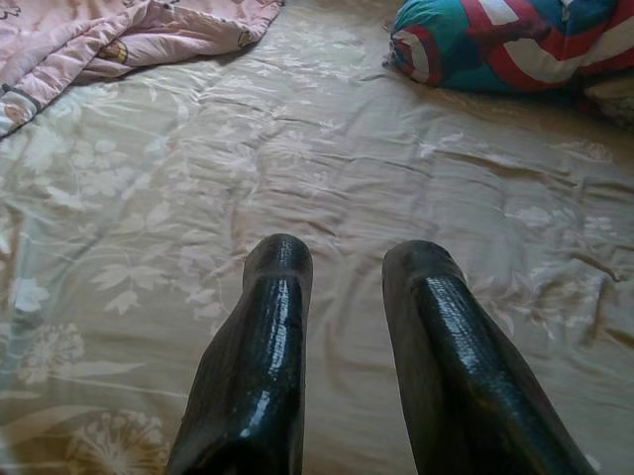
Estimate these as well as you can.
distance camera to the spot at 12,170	51 centimeters
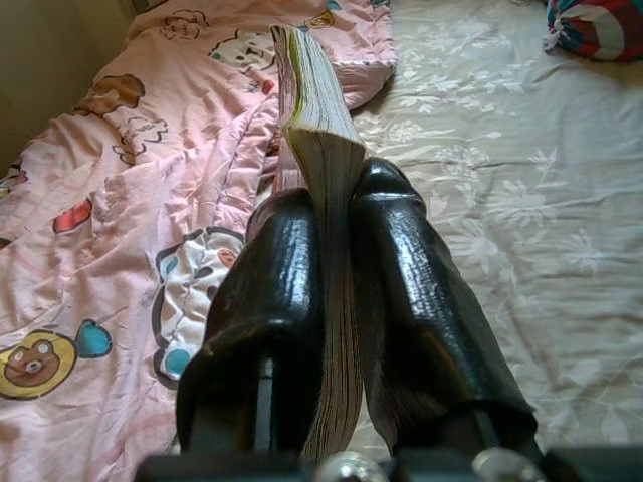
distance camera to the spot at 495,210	55 centimeters
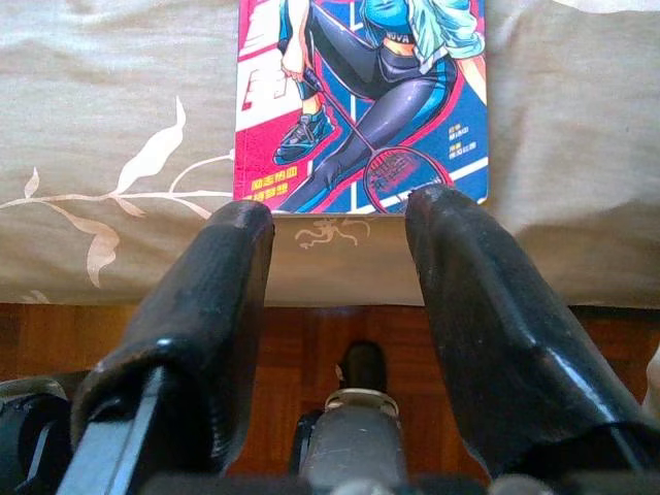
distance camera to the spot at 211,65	26 centimeters
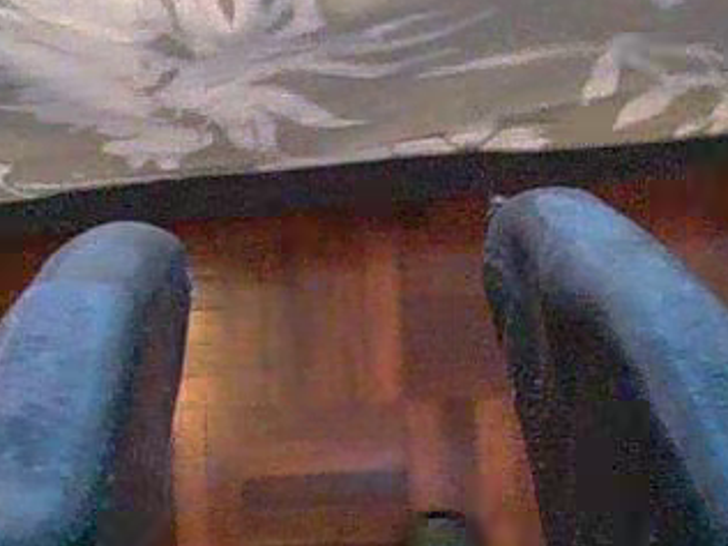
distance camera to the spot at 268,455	71 centimeters
